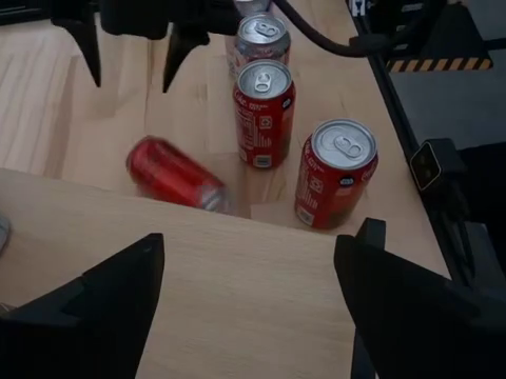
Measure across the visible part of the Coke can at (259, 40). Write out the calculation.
Physical size ≈ 5.8 cm
Edges: (235, 45), (288, 36)
Apparent size = √((288 - 235)² + (45 - 36)²) = 54 px
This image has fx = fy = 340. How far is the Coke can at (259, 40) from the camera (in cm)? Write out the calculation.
Depth = focal length × physical size / apparent size = 340 × 5.8 / 54 = 36.5 cm
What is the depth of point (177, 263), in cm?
23.4
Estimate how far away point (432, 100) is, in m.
1.48
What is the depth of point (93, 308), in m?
0.06
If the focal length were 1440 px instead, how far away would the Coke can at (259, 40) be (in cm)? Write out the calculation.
Depth = focal length × physical size / apparent size = 1440 × 5.8 / 54 = 154.7 cm
